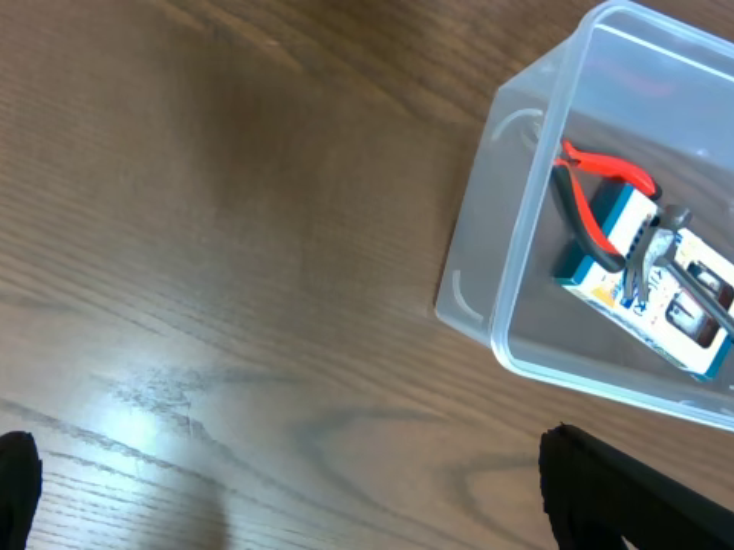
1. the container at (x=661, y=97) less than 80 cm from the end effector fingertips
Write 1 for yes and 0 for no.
1
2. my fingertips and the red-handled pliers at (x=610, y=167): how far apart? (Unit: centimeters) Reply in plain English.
Close to 33.3 cm.
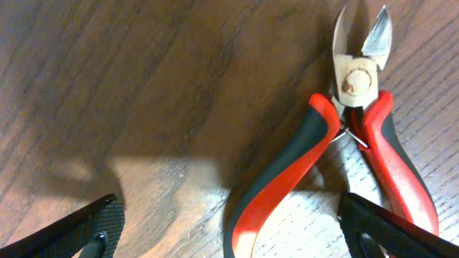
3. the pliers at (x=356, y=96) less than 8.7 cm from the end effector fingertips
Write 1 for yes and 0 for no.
1
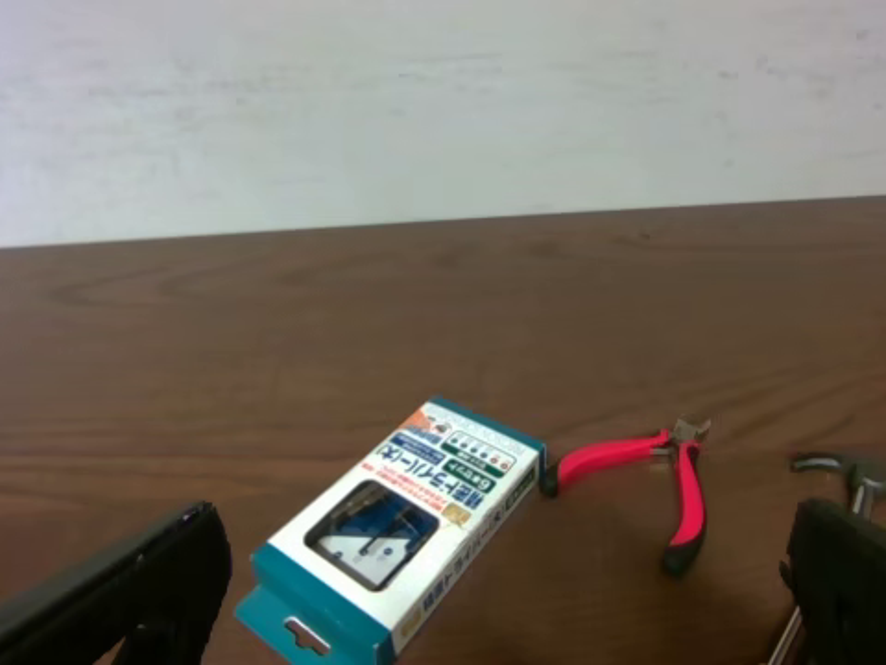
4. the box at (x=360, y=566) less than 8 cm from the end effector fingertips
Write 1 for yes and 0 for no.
0
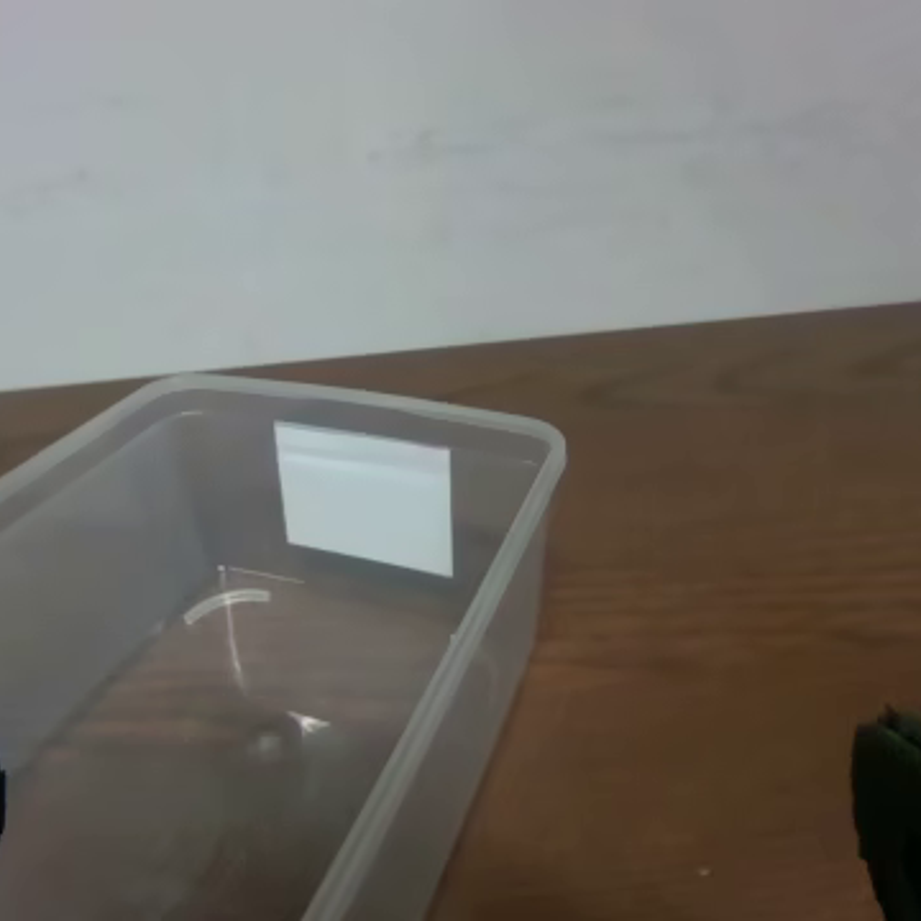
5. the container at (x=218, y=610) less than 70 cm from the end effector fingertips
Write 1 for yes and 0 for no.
1
